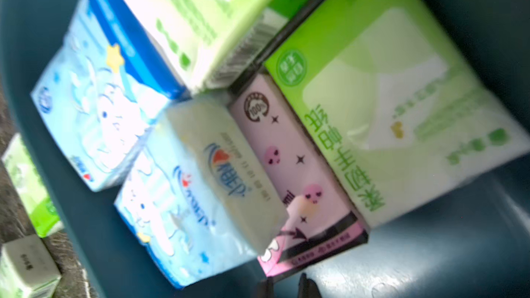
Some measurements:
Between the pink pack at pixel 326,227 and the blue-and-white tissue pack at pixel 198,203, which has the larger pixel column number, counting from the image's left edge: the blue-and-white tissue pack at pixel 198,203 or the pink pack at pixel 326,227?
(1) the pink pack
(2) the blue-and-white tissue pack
(1) the pink pack

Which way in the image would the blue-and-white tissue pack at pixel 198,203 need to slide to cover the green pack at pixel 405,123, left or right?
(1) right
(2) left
(1) right

